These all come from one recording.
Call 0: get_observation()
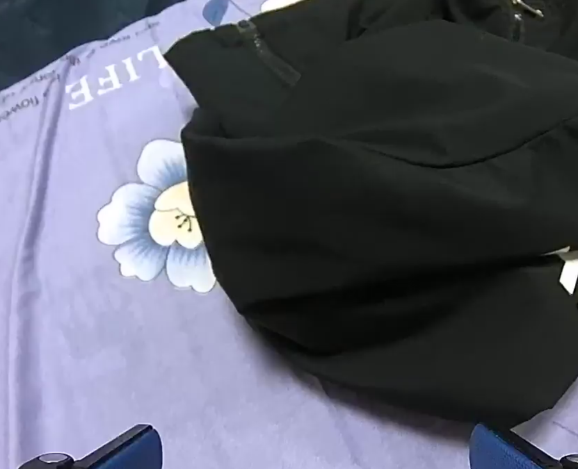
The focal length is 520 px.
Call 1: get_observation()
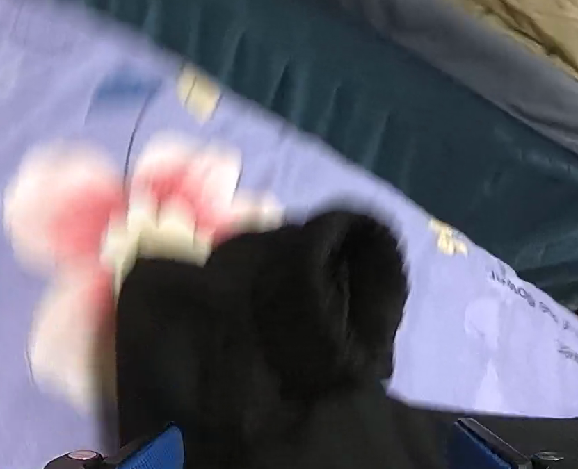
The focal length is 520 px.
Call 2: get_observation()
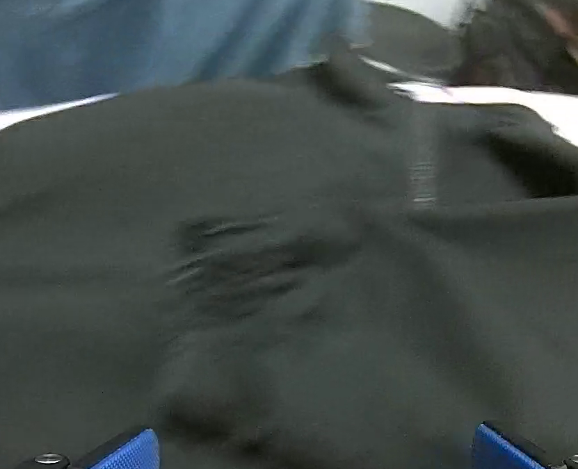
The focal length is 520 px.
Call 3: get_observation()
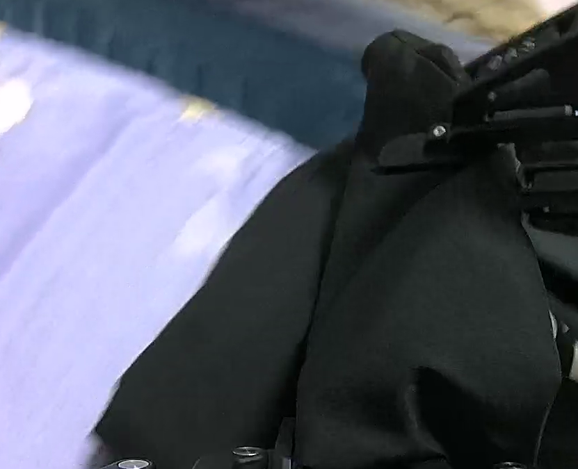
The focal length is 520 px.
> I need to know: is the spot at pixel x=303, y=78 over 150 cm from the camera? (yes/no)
no
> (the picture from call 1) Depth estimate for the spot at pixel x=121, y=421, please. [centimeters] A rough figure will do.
19
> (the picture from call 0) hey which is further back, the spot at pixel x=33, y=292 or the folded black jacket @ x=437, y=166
spot at pixel x=33, y=292
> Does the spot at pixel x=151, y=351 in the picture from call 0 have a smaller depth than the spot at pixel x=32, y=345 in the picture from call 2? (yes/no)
no
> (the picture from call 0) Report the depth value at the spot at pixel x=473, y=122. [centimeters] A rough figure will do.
24
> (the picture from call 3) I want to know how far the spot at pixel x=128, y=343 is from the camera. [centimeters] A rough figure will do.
22
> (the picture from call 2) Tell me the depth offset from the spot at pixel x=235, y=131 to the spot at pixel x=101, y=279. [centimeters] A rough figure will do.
-7
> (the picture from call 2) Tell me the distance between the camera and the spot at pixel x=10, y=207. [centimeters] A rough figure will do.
25
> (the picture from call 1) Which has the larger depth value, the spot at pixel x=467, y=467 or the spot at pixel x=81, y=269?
spot at pixel x=81, y=269
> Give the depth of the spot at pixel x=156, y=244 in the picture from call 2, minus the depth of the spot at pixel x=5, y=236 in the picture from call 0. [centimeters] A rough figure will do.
-13
